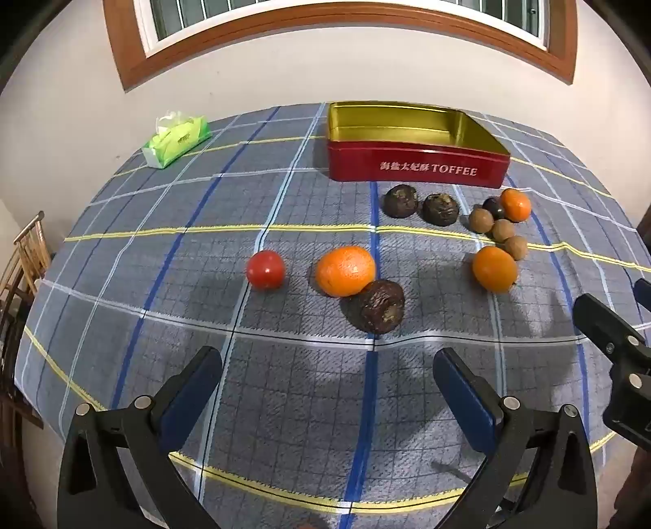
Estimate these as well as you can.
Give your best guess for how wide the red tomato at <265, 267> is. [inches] About 1.1 in across.
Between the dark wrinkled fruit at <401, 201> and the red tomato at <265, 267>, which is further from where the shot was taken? The dark wrinkled fruit, it's more distant.
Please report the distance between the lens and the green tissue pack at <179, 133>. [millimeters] It's roughly 365 mm from the lens.
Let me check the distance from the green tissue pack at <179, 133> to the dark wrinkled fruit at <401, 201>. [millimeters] About 435 mm, straight-line.
